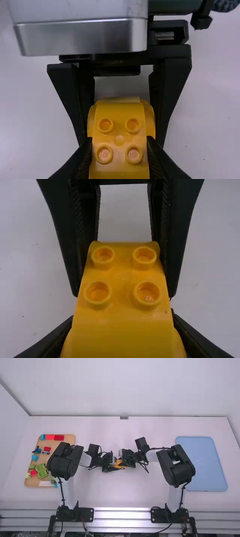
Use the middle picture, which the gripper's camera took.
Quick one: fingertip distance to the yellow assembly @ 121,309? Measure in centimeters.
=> 4.6 cm in a straight line.
